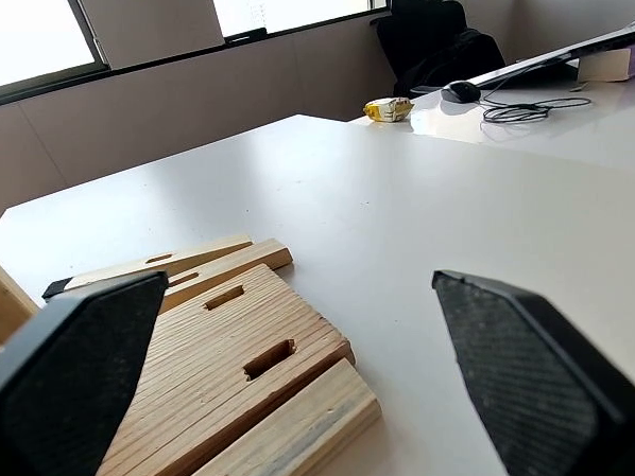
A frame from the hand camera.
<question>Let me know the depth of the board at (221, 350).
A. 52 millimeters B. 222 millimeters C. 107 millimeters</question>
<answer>B</answer>
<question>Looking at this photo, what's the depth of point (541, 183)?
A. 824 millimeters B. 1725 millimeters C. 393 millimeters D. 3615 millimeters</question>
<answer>C</answer>
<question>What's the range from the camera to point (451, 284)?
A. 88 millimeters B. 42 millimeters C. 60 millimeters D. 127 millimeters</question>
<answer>A</answer>
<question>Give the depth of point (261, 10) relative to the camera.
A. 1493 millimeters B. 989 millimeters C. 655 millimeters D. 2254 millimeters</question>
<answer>A</answer>
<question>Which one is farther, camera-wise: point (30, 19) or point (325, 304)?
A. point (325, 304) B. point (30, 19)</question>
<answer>B</answer>
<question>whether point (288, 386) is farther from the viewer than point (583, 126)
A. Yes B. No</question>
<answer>B</answer>
